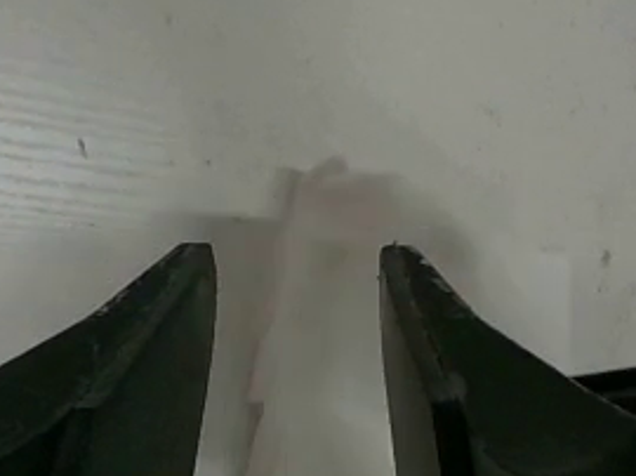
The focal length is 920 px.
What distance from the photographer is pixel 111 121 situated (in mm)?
254

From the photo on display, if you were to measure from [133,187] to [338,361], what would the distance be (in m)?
0.099

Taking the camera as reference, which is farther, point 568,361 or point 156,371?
point 568,361

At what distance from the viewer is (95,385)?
90 mm

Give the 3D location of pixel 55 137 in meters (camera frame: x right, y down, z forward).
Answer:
(-0.069, -0.027, 0.241)

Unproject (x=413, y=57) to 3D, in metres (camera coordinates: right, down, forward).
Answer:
(0.038, -0.071, 0.358)

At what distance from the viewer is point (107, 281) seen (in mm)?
250

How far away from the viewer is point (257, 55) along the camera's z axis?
29.7cm

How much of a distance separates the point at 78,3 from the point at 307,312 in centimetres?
12.2

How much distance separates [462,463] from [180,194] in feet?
0.674

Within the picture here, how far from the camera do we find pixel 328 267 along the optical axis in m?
0.314

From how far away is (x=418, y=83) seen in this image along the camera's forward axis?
1.178 ft

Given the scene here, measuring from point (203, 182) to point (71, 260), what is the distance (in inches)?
1.99

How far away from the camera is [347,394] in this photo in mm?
318

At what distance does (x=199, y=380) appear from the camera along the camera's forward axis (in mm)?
144

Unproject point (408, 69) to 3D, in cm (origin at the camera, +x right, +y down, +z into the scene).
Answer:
(3.5, -6.6, 35.6)

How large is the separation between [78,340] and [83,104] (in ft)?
0.516

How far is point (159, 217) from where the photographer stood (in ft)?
0.867

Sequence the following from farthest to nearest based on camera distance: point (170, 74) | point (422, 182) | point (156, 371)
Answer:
point (422, 182) > point (170, 74) > point (156, 371)

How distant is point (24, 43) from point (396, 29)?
0.161 m

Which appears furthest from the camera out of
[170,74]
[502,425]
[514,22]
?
[514,22]

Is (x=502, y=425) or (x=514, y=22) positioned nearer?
(x=502, y=425)

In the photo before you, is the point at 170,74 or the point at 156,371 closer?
the point at 156,371
